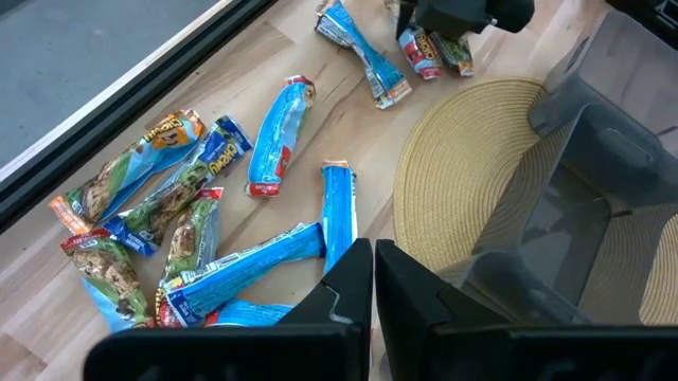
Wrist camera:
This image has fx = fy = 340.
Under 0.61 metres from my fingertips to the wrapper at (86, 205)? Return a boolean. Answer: true
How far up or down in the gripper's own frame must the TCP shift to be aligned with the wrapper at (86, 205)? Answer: 0.042 metres down
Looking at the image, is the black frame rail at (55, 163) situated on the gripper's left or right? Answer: left
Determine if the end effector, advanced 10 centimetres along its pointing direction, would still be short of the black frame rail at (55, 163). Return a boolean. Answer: true
